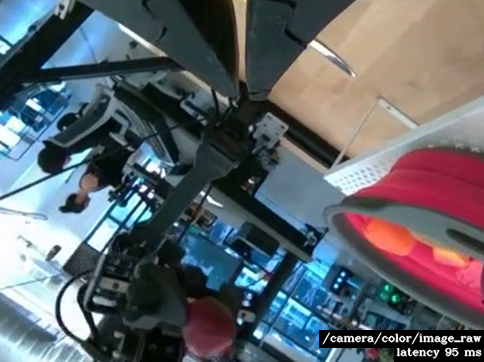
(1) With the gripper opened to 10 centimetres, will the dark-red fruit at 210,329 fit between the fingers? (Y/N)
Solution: Y
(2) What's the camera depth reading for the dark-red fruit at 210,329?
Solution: 35.3 centimetres
